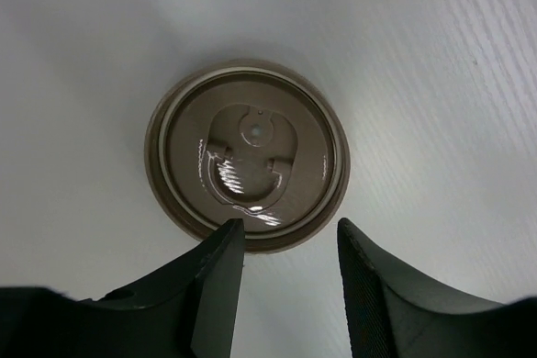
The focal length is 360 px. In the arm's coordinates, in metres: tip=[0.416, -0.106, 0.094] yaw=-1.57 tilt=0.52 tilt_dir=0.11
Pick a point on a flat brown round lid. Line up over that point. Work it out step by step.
Flat brown round lid: pixel (249, 152)
Spot straight below the gripper: (296, 173)
Error right in the picture: about -0.028 m
Error up in the picture: about 0.011 m
Picture right, in the arm's axes = (cos(yaw), sin(yaw)) = (cos(-1.57), sin(-1.57)) = (0.001, -1.000)
Picture up, in the arm's axes = (-sin(yaw), cos(yaw)) = (1.000, 0.001)
Move = error right * picture right + error up * picture up = -0.028 * (0.001, -1.000) + 0.011 * (1.000, 0.001) = (0.011, 0.028) m
Target = tip + move = (0.416, -0.106) + (0.011, 0.028) = (0.427, -0.078) m
Distance to move = sqrt(0.011^2 + 0.028^2) = 0.030 m
Lined up already (within 0.02 m)? 0.030 >= 0.02, so no
